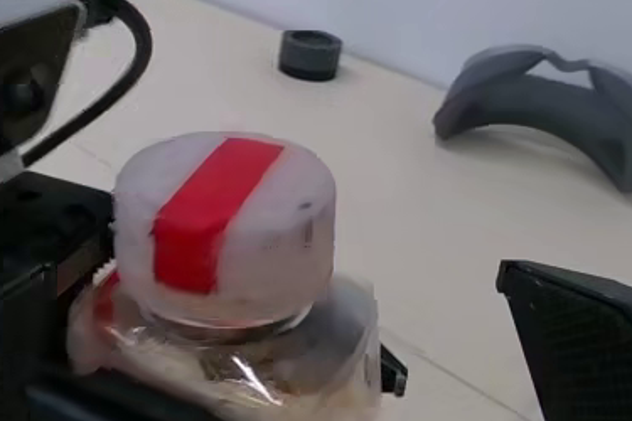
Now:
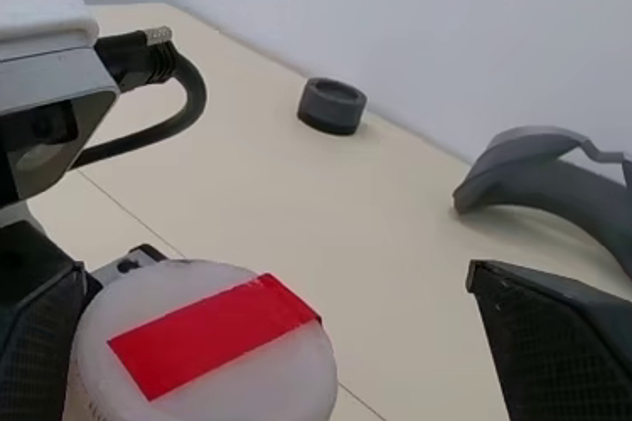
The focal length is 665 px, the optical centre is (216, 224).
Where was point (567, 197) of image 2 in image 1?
[540, 110]
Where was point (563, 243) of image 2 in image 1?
[543, 154]
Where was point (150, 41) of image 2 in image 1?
moved
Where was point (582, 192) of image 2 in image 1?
[554, 103]
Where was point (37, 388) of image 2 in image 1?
on the gripper
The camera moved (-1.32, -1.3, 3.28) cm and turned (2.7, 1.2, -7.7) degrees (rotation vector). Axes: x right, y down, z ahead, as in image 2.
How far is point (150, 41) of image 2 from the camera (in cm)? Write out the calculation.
In image 1: it moved, so can't triangulate
Depth ≈ 15.6 cm
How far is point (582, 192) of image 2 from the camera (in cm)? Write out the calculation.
In image 1: (554, 103)
Lens distortion: small
With the camera's turn undone = (554, 103) rotated by (-2.7, -1.2, 7.7) degrees = (546, 181)
Parallax in x = 546 - 582 = -36 px
Pixels from centre = 546 - 216 = 330 px
Depth = (focal length · move right - pixels from centre · move ahead) / parallax = (665 · (-1.32) - 330 · 3.28) / (-36) = (-877.8 - 1082.4) / (-36) = -1960.2 / (-36) = 54.5 cm
